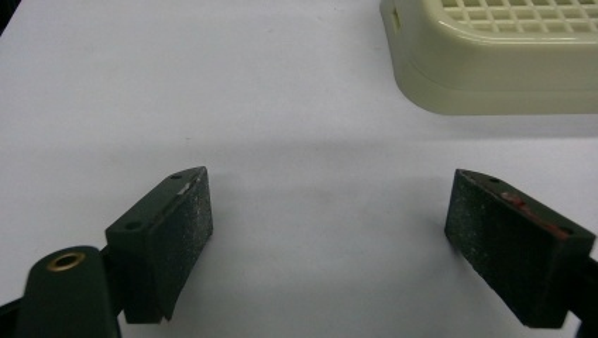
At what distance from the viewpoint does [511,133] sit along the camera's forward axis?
118 mm

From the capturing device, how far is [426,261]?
8.7 cm

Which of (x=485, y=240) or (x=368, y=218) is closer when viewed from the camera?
(x=485, y=240)

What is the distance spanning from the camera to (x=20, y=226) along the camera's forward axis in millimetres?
91

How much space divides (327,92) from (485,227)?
7.8 centimetres

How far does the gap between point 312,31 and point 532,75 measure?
91mm

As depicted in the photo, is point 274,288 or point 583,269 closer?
point 583,269

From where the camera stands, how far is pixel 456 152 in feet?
0.374

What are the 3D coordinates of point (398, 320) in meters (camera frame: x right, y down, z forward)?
(0.029, 0.044, 0.089)

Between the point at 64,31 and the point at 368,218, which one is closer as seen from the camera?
the point at 368,218

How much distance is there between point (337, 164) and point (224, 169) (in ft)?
0.135

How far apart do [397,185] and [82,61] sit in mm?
146

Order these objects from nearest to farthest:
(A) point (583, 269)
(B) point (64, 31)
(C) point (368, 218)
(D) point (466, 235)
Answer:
1. (A) point (583, 269)
2. (D) point (466, 235)
3. (C) point (368, 218)
4. (B) point (64, 31)

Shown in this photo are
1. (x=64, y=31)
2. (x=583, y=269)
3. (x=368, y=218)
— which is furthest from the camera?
(x=64, y=31)

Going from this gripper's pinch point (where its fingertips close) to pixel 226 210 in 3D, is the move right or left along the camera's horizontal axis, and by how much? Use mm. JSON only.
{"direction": "left", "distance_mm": 35}

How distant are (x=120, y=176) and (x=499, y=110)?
141mm

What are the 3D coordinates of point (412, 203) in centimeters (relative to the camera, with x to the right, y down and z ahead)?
(3.9, 1.2, 10.5)

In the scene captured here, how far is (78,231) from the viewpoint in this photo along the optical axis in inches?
3.54

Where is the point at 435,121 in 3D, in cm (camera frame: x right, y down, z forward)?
(5.5, -1.9, 12.1)

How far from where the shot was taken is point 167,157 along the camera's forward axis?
101mm

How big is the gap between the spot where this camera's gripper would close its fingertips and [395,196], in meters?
0.024

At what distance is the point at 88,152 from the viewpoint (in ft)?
0.335

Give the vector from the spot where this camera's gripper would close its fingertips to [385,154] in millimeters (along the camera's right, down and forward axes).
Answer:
(22, -12, 1)

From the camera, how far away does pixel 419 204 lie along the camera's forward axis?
104 mm

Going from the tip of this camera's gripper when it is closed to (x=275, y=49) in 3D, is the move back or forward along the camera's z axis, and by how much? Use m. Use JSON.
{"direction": "forward", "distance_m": 0.027}

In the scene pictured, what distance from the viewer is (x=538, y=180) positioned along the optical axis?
4.28 inches

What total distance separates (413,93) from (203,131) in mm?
85
